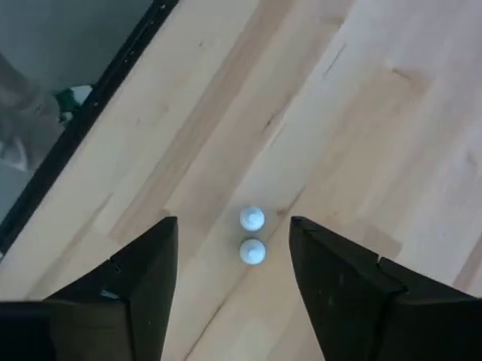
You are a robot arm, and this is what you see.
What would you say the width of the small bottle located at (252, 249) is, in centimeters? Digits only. 1.8
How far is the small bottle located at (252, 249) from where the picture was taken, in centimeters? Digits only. 22.8
